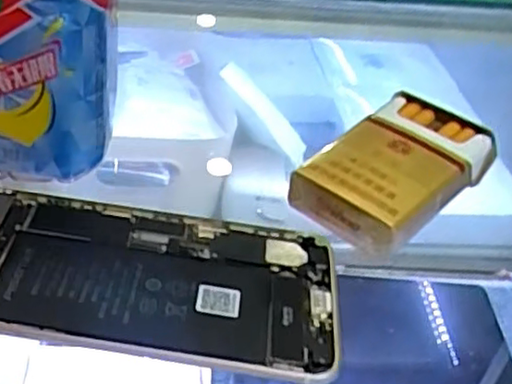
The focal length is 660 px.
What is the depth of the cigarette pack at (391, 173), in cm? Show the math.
Opposite edges: (325, 227), (461, 114)
True size: about 8.3 cm
Apparent size = sqrt((461 - 325)^2 + (227 - 114)^2) = 177 px
Distance from the camera = focal length * true size / apparent size = 660 * 8.3 / 177 = 30.9 cm
